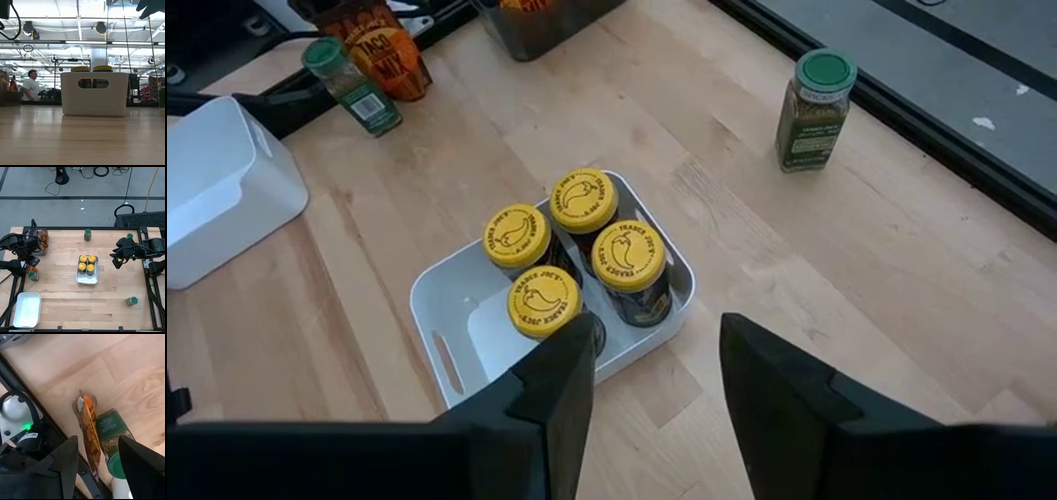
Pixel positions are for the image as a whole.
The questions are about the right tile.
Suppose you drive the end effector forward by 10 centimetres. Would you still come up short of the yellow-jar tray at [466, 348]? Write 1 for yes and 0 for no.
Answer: 1
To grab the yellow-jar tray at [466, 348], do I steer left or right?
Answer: Left, that's it.
